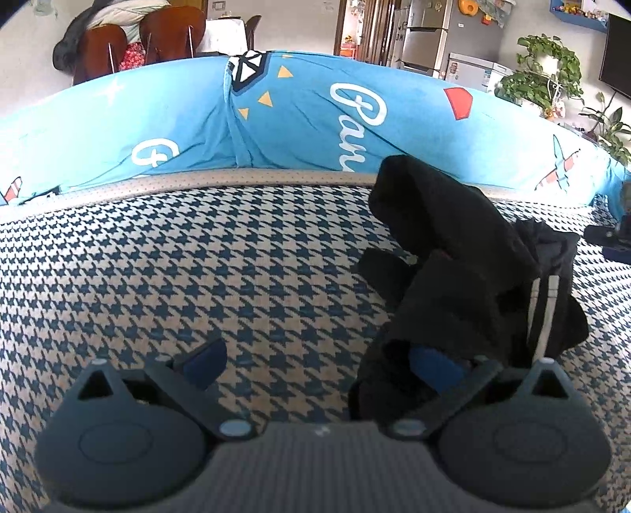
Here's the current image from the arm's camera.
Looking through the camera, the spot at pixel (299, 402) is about 0.184 m away.
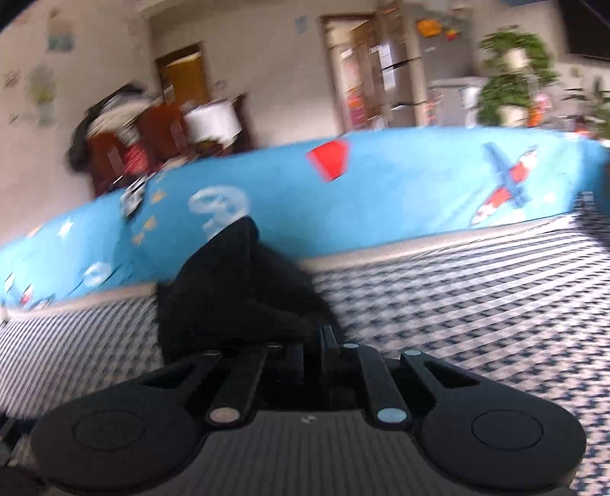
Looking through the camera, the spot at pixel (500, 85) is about 1.045 m away.
